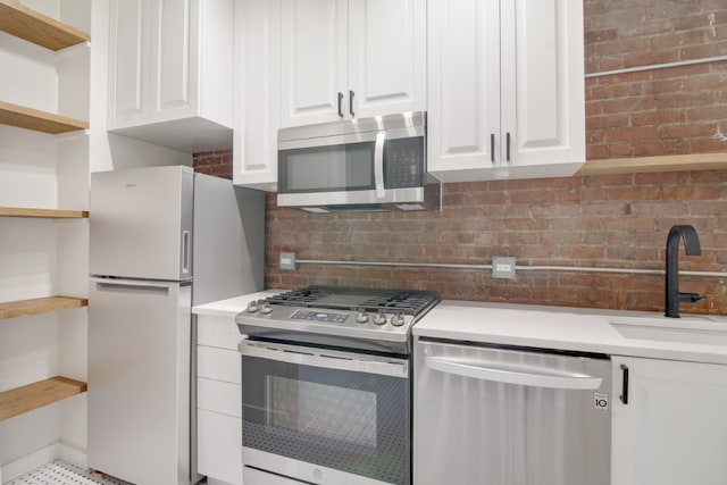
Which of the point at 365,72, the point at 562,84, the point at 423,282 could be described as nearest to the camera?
the point at 562,84

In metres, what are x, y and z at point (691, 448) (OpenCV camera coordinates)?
(1.06, 0.66, 1.19)

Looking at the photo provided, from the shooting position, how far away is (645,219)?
1.77 metres

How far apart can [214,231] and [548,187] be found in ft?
5.94

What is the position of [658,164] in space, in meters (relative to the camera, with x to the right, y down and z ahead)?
(1.22, -0.33, 1.53)

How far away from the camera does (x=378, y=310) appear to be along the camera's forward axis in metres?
1.60

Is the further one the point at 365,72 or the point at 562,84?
the point at 365,72

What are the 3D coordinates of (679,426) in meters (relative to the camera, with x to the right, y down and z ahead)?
(1.03, 0.60, 1.20)

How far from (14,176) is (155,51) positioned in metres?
1.05

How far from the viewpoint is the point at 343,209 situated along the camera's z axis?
2113mm

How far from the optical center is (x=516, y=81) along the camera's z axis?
1.58 metres

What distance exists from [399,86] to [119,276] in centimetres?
175

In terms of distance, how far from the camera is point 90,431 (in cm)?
205

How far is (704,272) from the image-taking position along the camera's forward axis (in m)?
1.68

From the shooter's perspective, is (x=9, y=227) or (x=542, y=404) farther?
(x=9, y=227)

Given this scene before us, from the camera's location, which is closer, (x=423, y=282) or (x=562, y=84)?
(x=562, y=84)

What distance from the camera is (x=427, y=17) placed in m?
1.72

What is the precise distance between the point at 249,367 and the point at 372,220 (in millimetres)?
1075

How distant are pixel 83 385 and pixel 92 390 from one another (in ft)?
0.29

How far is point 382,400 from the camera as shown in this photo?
4.92 ft

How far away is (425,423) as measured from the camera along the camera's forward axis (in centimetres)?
144

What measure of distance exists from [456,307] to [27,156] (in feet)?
8.37

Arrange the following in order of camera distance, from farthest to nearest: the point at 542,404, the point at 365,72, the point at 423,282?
the point at 423,282, the point at 365,72, the point at 542,404
